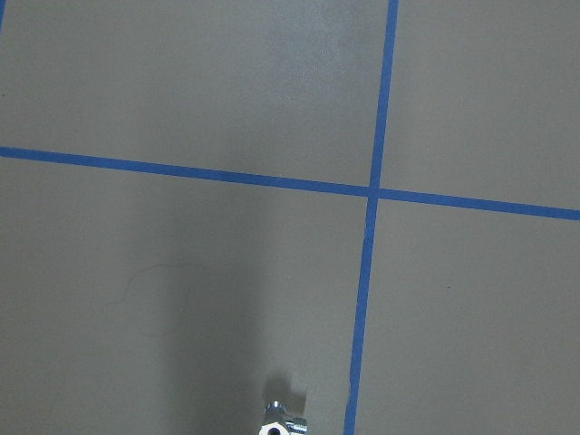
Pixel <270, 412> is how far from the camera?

38.5 centimetres

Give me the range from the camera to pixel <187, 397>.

40.4 centimetres

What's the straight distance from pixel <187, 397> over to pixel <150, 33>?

36.6 centimetres

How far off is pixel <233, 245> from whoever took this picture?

41.4 centimetres

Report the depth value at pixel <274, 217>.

41.5 centimetres

